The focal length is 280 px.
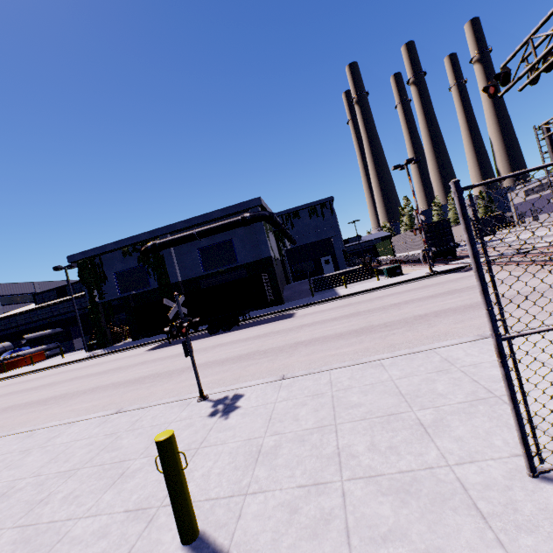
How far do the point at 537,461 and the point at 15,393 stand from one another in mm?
25108

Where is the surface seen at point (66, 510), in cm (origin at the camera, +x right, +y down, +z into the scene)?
(-317, 354, 425)

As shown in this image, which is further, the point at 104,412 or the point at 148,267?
the point at 148,267

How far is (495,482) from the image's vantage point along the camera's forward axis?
288 centimetres

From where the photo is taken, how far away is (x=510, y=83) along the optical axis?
11.3 m

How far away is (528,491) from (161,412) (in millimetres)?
7219

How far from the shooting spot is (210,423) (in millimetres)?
5881

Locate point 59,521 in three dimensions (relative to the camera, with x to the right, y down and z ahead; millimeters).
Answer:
(-3141, 3533, 4050)

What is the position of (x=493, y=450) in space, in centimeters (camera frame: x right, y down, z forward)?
(255, 205, 330)

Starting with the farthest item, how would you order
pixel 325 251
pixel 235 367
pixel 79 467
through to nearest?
pixel 325 251 → pixel 235 367 → pixel 79 467

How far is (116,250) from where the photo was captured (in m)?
30.4

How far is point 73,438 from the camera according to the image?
7020 mm

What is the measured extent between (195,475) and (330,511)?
225 cm

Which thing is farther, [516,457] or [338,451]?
[338,451]

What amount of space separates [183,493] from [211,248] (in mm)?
27064

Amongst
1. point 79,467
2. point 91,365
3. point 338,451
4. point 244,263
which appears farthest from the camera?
point 244,263

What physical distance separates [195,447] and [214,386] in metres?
4.04

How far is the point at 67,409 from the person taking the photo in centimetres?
1094

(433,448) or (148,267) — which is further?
(148,267)

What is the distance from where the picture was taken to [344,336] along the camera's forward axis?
11.0m

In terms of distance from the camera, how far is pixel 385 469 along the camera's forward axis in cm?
343

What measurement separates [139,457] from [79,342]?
155ft

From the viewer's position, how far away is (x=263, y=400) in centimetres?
636
